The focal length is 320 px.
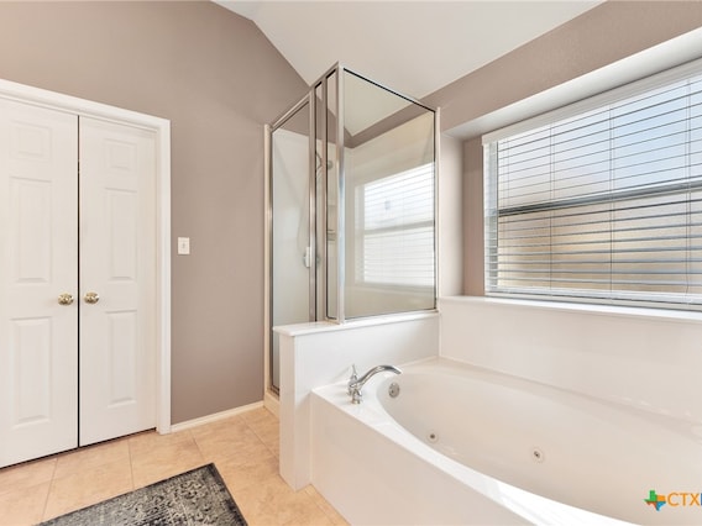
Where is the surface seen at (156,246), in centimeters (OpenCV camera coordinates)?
(-123, -11, 205)

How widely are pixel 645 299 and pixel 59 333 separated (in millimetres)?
3048

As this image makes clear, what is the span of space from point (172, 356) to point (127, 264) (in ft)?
2.08

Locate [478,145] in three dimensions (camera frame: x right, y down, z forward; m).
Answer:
(0.88, -0.81, 2.19)

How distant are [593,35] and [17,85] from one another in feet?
9.15

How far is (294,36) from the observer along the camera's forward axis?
2317 millimetres

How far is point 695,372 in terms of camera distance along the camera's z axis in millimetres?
1221

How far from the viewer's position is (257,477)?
160 cm

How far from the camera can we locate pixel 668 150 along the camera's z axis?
4.75 ft

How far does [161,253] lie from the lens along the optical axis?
6.63 feet

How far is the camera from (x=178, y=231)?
2.10 metres

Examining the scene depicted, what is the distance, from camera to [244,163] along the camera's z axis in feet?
7.77

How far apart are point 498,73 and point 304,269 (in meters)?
1.63

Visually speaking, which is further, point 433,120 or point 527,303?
point 433,120

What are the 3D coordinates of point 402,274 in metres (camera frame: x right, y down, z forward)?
(0.34, 0.08, 2.11)

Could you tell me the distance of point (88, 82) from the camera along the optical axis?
1831mm

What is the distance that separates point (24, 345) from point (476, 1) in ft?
9.64

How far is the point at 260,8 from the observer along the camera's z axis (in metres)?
2.27

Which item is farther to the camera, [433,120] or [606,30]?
[433,120]

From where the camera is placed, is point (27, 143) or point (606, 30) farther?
point (27, 143)

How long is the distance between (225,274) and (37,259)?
0.97 meters
